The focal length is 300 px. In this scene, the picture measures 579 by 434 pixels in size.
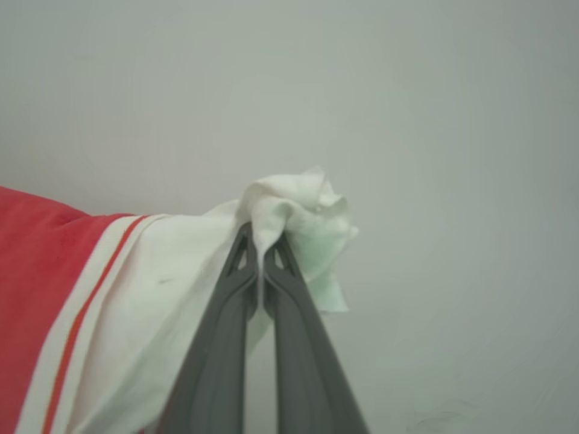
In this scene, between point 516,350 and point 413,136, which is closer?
point 413,136

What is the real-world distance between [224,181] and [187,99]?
9.1 centimetres

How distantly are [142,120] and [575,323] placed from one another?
0.588 meters

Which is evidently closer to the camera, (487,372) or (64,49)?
(64,49)

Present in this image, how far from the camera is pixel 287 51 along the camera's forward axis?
281 mm

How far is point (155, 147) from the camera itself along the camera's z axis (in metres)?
0.301

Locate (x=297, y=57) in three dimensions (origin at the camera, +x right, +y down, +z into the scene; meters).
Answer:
(0.007, -0.154, 0.283)

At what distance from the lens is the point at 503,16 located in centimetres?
26.0

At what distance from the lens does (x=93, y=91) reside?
27.8cm

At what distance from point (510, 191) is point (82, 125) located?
47.0 cm

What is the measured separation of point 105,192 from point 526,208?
474 mm

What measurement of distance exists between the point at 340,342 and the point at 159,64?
0.391 meters

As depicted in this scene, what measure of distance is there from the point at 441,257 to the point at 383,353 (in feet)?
0.499

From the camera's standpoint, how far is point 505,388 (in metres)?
0.441

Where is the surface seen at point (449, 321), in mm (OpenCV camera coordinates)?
(204, 135, 398)

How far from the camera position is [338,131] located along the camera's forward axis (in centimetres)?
30.8

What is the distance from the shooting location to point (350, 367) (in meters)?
0.411

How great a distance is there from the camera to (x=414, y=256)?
363 mm

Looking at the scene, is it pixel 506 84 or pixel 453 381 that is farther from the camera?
pixel 453 381

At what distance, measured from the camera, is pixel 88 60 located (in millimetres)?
268

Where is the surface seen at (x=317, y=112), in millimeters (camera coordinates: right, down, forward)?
(28, -106, 301)
